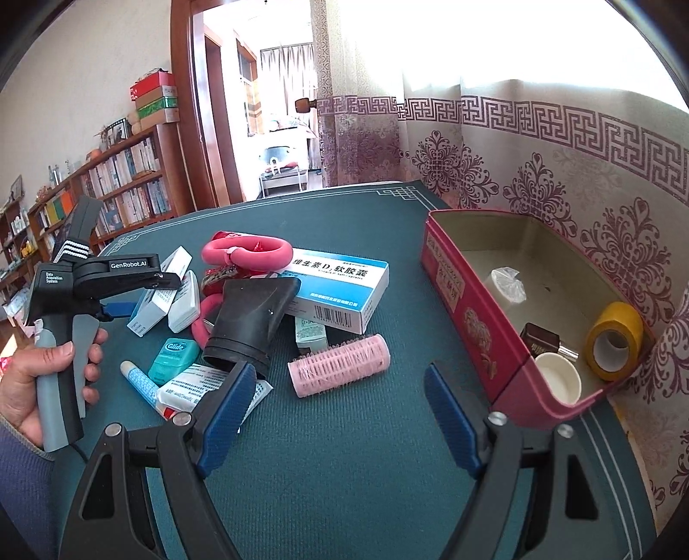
**Who's farther from the camera here, the point at (500, 141) or the point at (278, 396)?**
point at (500, 141)

**Who's farther from the camera here, the point at (252, 108) or the point at (508, 142)?**
point at (252, 108)

**Who's farther from the camera here, the point at (448, 422) or the point at (382, 373)?**
point at (382, 373)

**How distant is the point at (508, 142) from the point at (500, 141) (cm)?**
1.4

**what is distance between the point at (252, 108) and the point at (181, 244)
Give it in cm.**
430.5

**Find the depth of the point at (181, 244). Give it in cm.**
40.9

**What distance separates the point at (278, 396) from the point at (448, 422) (cm)?**
13.6

